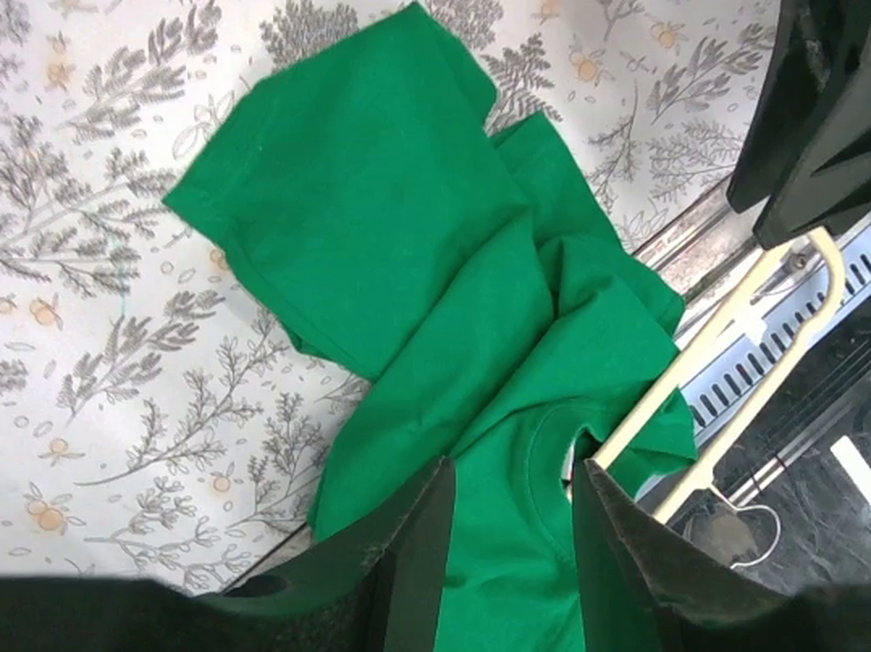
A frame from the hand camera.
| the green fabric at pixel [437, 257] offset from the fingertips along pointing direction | 0.204 m |
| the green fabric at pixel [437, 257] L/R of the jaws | left |
